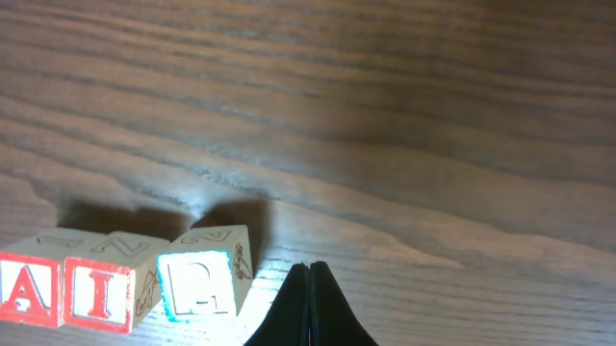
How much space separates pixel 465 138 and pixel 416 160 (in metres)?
0.023

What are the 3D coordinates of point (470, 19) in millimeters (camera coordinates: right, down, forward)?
(69, -64, 129)

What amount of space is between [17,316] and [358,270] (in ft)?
0.480

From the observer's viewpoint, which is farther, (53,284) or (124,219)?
(124,219)

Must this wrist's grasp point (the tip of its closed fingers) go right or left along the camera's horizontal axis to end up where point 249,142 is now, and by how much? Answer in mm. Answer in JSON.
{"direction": "left", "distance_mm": 25}

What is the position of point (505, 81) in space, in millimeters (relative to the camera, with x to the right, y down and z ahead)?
(85, -39, 132)

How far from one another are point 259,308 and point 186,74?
4.60 inches

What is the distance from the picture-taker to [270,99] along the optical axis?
139mm

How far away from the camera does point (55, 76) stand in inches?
5.67

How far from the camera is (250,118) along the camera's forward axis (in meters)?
0.141

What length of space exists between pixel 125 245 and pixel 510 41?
0.621 ft

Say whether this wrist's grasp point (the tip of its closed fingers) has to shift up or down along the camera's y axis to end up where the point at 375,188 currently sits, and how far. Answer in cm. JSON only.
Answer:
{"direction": "up", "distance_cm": 2.7}

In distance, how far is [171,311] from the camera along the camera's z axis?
12.3 cm

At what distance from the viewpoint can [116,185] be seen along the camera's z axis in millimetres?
150

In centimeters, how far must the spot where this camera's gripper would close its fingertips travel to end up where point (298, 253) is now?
5.4

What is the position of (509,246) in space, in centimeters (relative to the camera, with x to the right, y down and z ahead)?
(9.4, 3.4, 14.2)

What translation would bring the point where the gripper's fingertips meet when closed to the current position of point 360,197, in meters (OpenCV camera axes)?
(0.025, -0.023, 0.048)

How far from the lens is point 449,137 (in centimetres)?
13.7

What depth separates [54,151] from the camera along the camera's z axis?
0.490 ft

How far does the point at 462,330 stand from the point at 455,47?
0.131 meters

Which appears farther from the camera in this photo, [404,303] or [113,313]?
[404,303]

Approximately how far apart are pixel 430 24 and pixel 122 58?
5.38 inches

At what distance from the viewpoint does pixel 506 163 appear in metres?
0.137

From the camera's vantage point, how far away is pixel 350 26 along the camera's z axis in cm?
13.3
